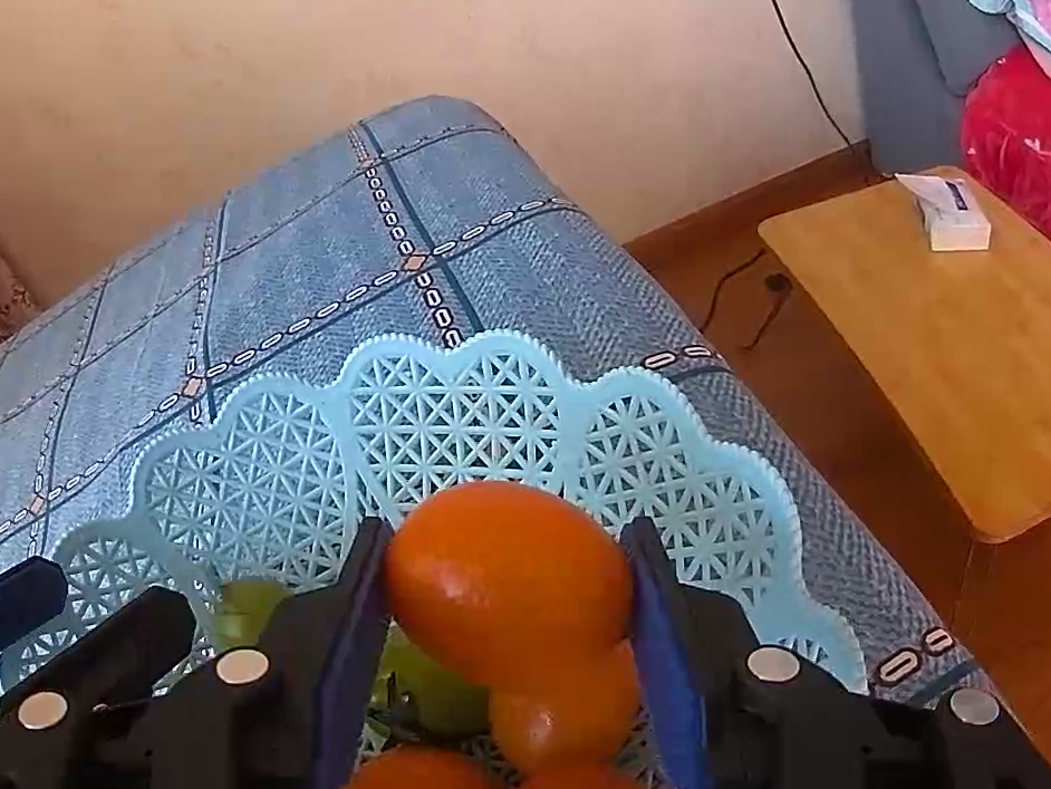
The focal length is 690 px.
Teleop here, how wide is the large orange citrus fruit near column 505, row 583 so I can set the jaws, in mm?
approximately 36 mm
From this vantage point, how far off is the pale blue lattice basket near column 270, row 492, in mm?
approximately 206 mm
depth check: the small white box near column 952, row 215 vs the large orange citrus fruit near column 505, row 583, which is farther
the small white box
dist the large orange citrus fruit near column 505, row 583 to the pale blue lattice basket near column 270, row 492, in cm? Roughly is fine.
approximately 13 cm
